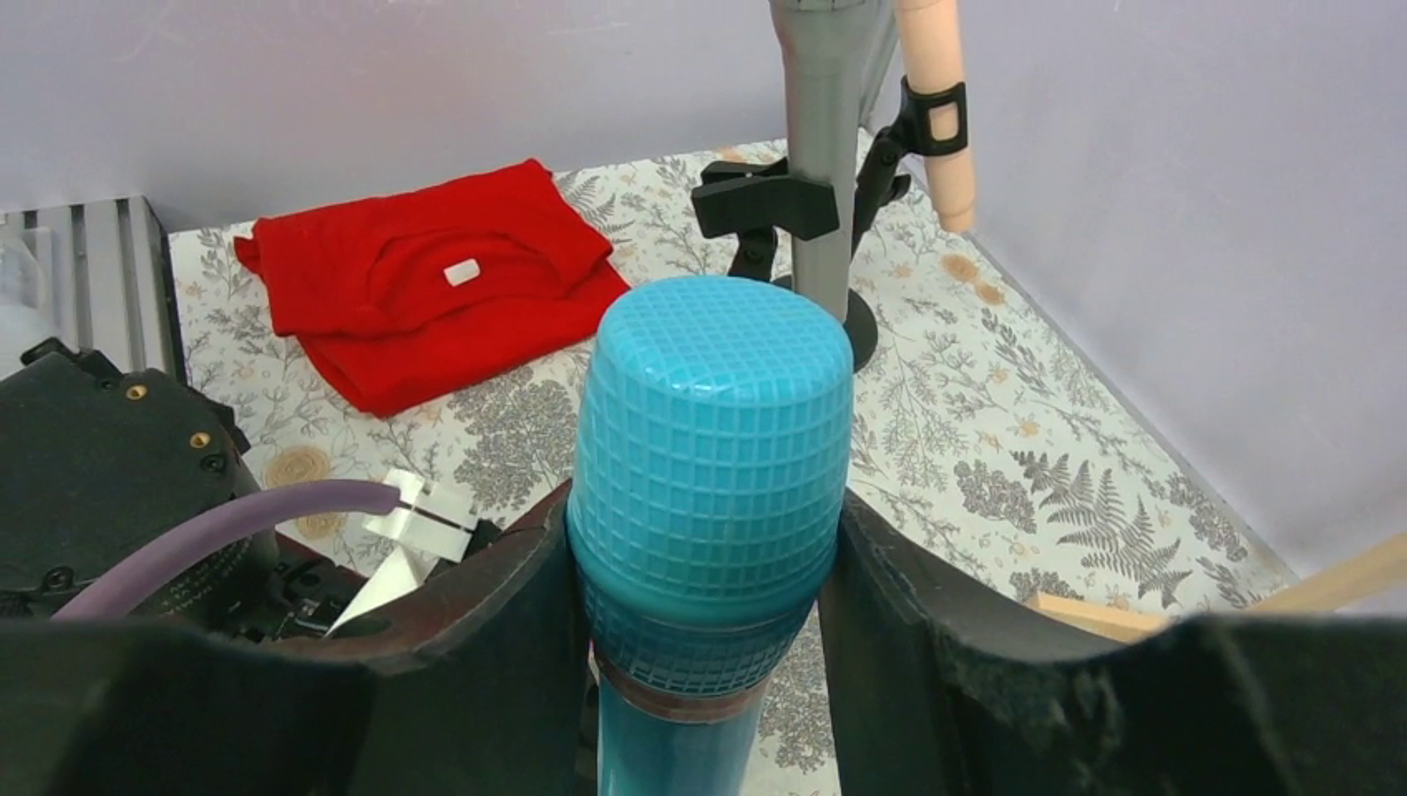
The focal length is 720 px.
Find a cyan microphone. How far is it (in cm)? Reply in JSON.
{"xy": [705, 498], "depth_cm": 9.3}
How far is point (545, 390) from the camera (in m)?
0.542
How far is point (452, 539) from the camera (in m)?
0.158
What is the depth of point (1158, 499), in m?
0.585
